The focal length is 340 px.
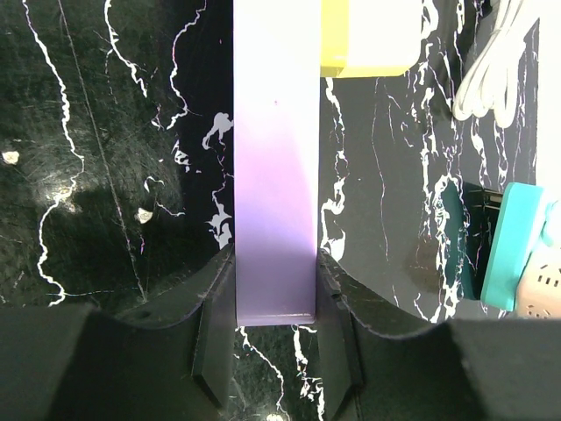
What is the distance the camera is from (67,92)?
0.123 m

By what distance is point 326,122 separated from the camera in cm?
20.5

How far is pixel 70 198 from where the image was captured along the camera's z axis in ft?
0.416

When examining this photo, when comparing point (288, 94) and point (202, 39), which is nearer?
point (288, 94)

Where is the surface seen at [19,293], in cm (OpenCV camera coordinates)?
(-9.3, 2.8, 12.0)

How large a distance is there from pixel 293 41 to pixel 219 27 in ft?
0.181

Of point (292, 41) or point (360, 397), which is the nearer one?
point (360, 397)

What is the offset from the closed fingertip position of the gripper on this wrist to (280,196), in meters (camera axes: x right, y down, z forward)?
(0.001, -0.026, -0.022)

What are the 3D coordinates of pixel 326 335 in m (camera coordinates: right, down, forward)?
(0.014, 0.038, 0.107)

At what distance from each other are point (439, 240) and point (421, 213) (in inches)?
1.71

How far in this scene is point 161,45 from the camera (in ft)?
0.465

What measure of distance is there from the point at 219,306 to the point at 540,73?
52.4 cm

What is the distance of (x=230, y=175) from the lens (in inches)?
6.63

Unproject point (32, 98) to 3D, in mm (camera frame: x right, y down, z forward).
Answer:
(-86, -40, 117)

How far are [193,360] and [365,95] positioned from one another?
0.204 metres

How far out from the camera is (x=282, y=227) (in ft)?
0.420

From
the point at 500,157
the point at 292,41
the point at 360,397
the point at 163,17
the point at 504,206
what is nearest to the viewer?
the point at 360,397

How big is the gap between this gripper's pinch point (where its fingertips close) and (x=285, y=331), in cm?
7.2

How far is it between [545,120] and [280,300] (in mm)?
504

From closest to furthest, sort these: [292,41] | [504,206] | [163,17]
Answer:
1. [292,41]
2. [163,17]
3. [504,206]

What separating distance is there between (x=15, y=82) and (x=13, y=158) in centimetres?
2.5

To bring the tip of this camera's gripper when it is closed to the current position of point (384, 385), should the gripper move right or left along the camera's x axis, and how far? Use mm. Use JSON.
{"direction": "right", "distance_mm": 19}

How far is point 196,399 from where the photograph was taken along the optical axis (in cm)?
7.1

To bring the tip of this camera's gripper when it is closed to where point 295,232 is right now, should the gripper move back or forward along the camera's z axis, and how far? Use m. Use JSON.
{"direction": "back", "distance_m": 0.020}

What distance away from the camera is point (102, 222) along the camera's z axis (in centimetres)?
13.4

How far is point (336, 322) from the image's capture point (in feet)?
0.295
